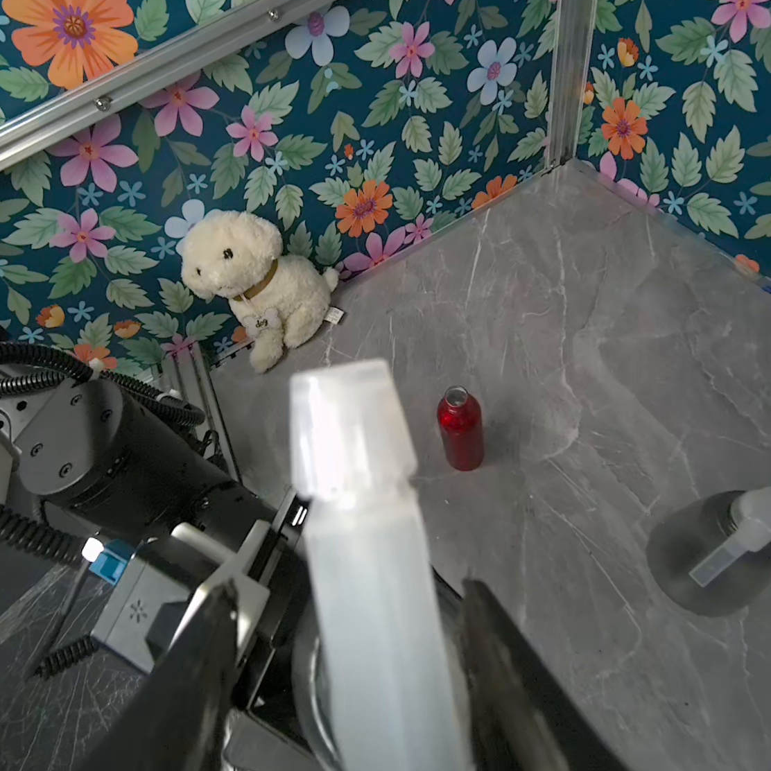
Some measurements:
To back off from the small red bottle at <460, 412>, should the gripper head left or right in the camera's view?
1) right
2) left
2

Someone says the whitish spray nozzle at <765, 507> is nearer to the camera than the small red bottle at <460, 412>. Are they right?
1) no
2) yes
2

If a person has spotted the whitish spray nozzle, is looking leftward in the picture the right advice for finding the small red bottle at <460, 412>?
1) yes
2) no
1

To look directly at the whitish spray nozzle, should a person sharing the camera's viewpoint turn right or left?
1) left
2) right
2

